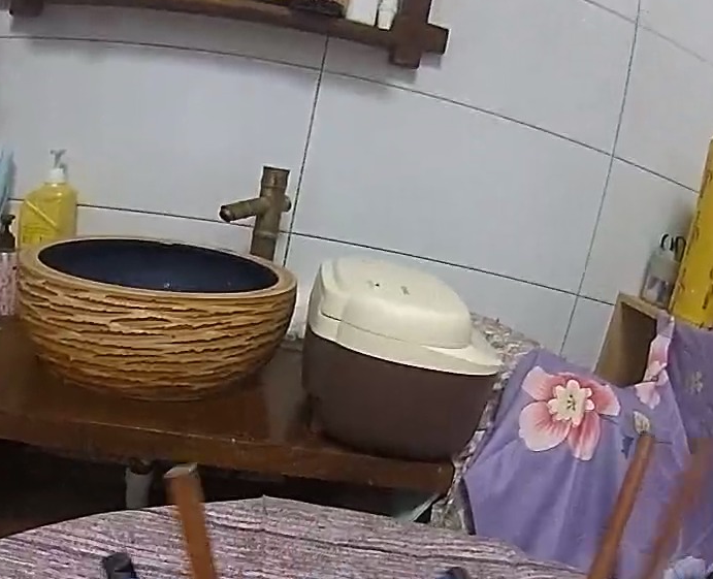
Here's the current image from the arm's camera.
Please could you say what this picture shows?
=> The picture shows a tilted view of a washing area with a textured round basin and a cream-and-brown lidded container on a wooden counter against a tiled wall.
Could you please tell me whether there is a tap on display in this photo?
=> Yes, there is a bamboo-style tap against the wall.
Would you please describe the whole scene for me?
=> A round, ridged tan basin with a dark blue interior sits on a dark wooden counter, beside a container with a cream lid and a brown body. Behind them are a bamboo-style tap, a yellow pump bottle and a white tiled wall with a wooden shelf above. Purple fabric with pink flowers hangs to the right, and a streaked, patterned cloth covers a surface in the foreground.
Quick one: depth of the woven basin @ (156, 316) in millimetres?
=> 676 millimeters
